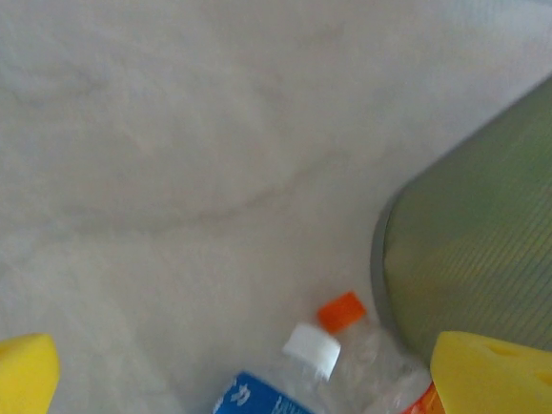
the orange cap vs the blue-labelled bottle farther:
The orange cap.
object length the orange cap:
0.03 m.
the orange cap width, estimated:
0.02 m.
